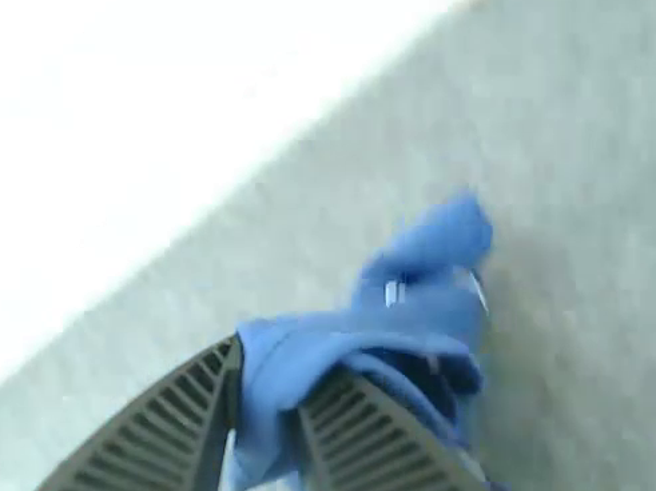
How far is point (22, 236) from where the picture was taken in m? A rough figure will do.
About 0.49 m.
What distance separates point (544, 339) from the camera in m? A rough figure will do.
About 0.37 m.
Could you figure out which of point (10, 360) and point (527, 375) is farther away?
Point (10, 360).
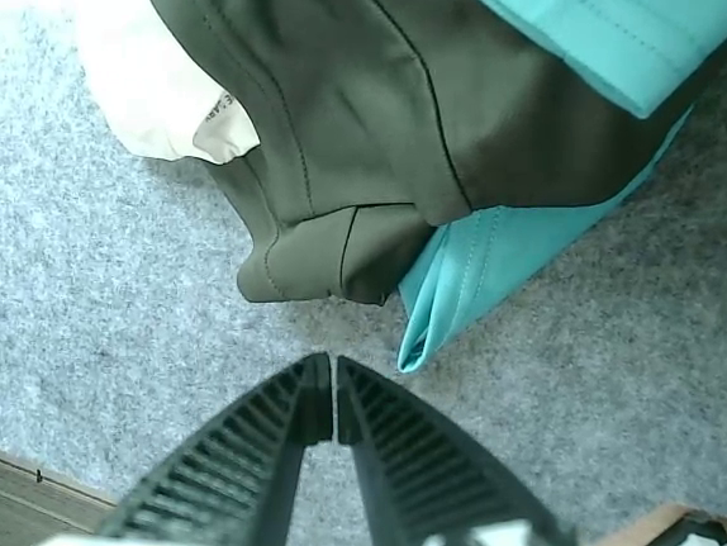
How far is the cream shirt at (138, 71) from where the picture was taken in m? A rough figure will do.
About 0.20 m.
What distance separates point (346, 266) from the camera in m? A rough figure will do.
About 0.19 m.
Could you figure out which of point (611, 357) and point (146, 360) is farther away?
Point (146, 360).
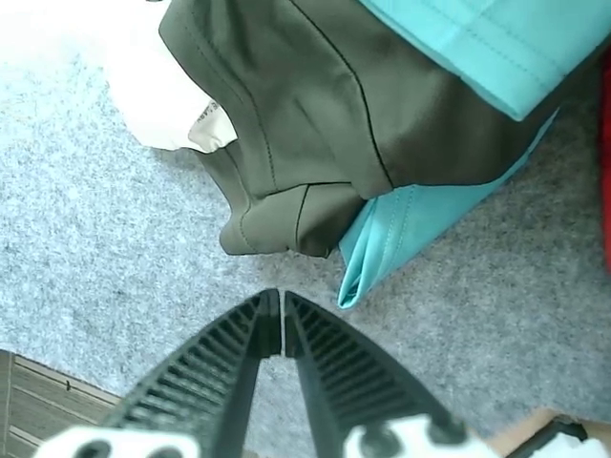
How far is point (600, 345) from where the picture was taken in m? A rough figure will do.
About 0.19 m.
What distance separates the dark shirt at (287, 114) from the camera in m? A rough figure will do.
About 0.19 m.
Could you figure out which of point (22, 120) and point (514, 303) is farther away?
Point (22, 120).
